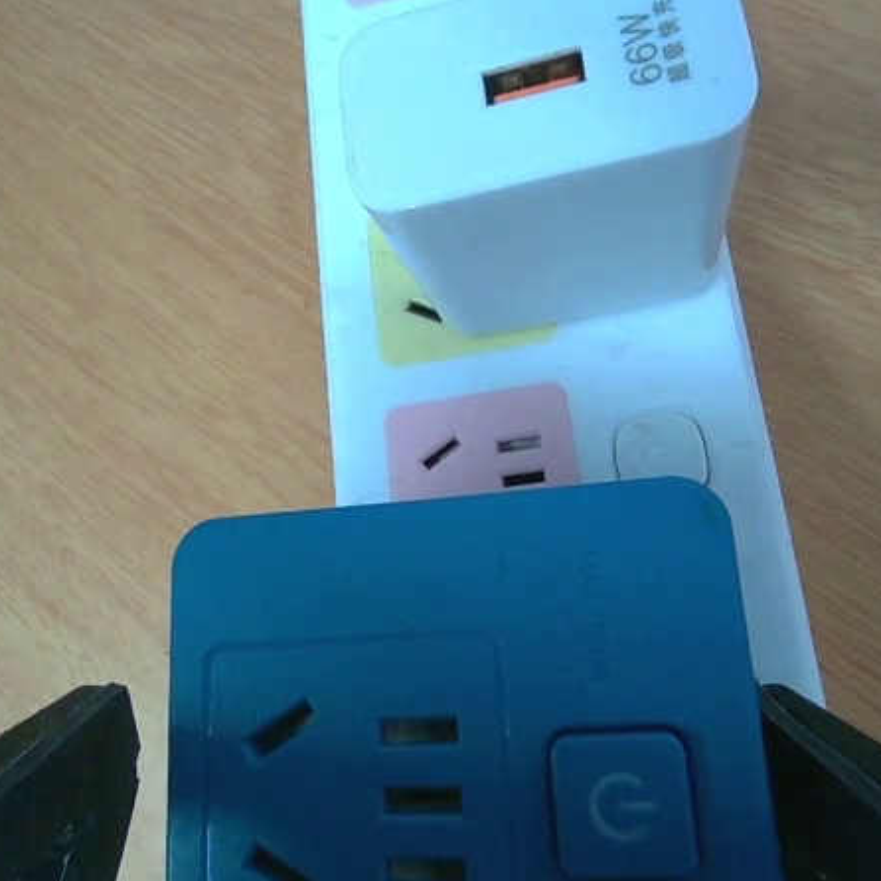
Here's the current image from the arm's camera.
1. I need the 3D location of the power button in the camera's coordinate frame (x right, y down, z forward). What is it in metres?
(0.018, 0.031, 0.072)
2. If the camera's axes are x right, y down, z forward, what are the coordinates of the long white power strip relative to the camera, in metres?
(0.035, -0.009, 0.123)
3. Using a camera-centered coordinate system with x right, y down, z forward, where is the blue plastic plug, in metres?
(0.005, 0.026, 0.076)
